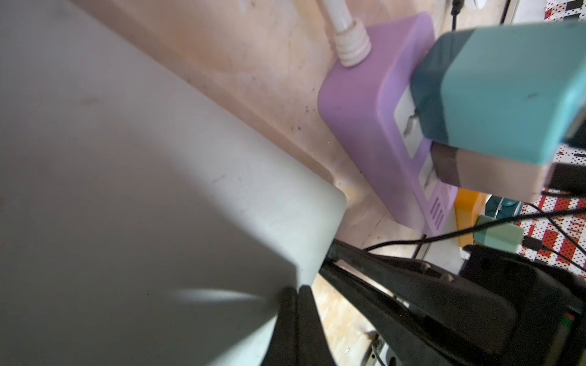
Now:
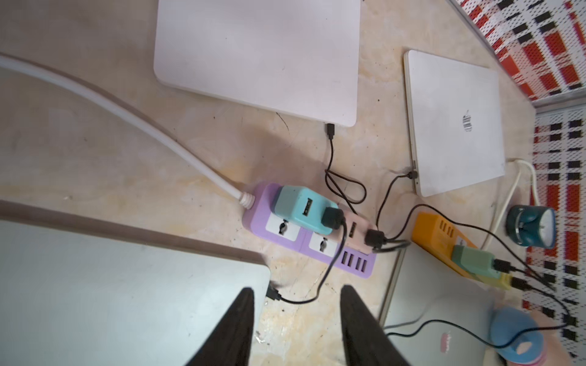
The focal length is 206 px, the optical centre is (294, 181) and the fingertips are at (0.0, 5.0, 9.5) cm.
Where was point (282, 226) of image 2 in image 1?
[409, 122]
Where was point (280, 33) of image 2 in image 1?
out of view
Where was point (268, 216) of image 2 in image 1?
[399, 96]
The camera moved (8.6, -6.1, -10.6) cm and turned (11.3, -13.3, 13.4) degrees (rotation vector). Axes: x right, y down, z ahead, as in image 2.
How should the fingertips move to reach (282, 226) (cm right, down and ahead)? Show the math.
Same point in image 1: (409, 122)
Lens distortion: small
With the camera's turn undone = (409, 122) rotated by (-11.3, 13.3, -13.4) degrees = (458, 125)
Disparity in x = 458 - 282 = 176 px
Pixels from centre = 458 - 294 = 164 px
Depth = (focal length * move right - pixels from centre * move ahead) / disparity = (206 * 8.6 - 164 * (-10.6)) / 176 = (1771.6 - (-1738.4)) / 176 = 3510 / 176 = 19.9 cm
Right of the camera ≈ -1.2 cm
Down from the camera ≈ 4.1 cm
Offset = (right, down, depth) - fingertips = (-1.2, 4.1, 19.9) - (0.0, 5.0, 9.5) = (-1.2, -0.9, 10.4) cm
Is that point where the fingertips would close? no
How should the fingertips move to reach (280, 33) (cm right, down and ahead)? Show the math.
Same point in image 1: out of view, so can't triangulate
Estimated depth ≈ 21.0 cm
Right of the camera ≈ -1.4 cm
Down from the camera ≈ -14.2 cm
Offset = (right, down, depth) - fingertips = (-1.4, -14.2, 21.0) - (0.0, 5.0, 9.5) = (-1.4, -19.2, 11.5) cm
Is that point where the fingertips would close? no
